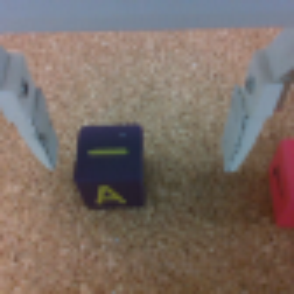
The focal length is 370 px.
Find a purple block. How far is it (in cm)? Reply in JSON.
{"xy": [110, 173], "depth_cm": 18.5}
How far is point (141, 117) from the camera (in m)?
0.248
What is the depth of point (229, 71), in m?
0.266
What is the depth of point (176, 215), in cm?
20.9
